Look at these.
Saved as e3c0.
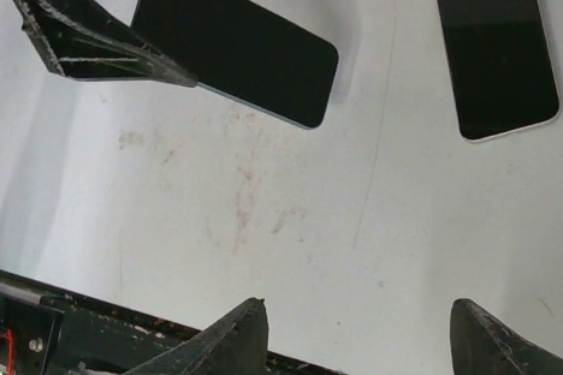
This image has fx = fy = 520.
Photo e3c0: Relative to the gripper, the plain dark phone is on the right.
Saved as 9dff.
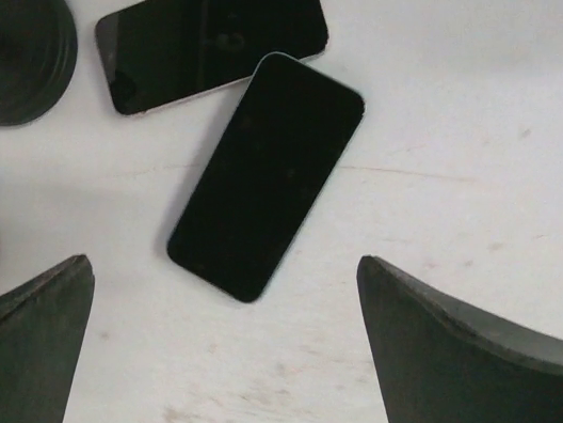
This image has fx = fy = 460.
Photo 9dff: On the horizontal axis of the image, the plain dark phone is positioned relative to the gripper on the left.
